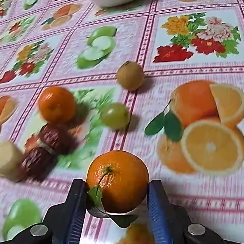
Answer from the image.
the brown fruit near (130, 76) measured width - 0.026 m.
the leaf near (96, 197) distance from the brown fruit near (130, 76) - 0.122 m.
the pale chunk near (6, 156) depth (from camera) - 0.185 m.
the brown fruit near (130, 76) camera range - 0.202 m.
